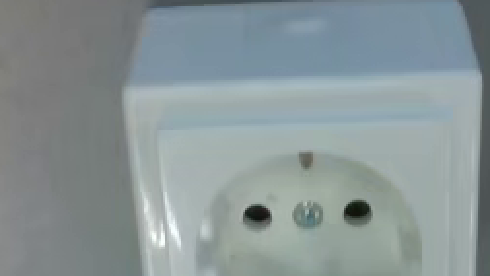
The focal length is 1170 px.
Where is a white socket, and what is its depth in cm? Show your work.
Location: (304, 135)
Edges: (136, 200), (476, 187)
Apparent span = √((476 - 136)² + (200 - 187)²) = 340 px
Physical span ≈ 5.9 cm
Distance = focal length · physical span / apparent span = 1170 · 5.9 / 340 = 20.3 cm
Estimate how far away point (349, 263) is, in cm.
22.7
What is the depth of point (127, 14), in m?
0.239
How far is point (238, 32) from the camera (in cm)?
22.2
